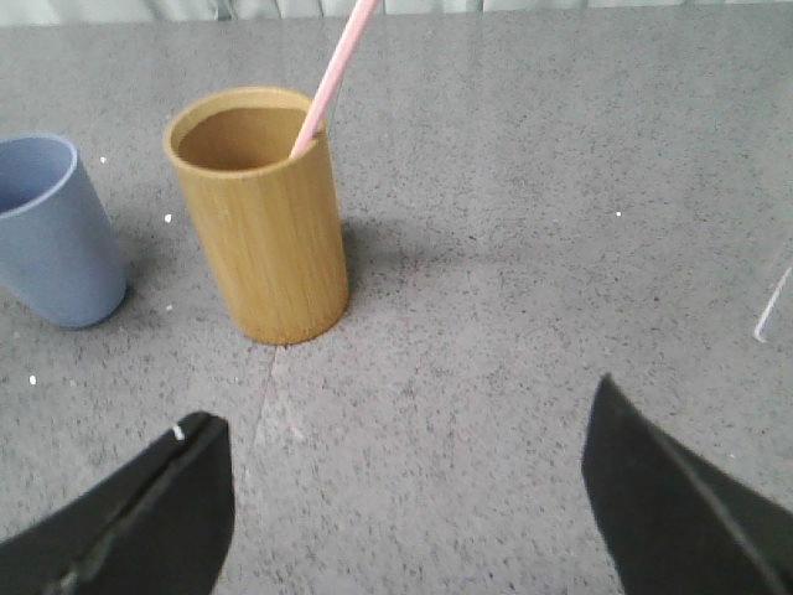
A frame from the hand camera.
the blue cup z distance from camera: 35.4 cm
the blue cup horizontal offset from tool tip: Left by 19.5 cm
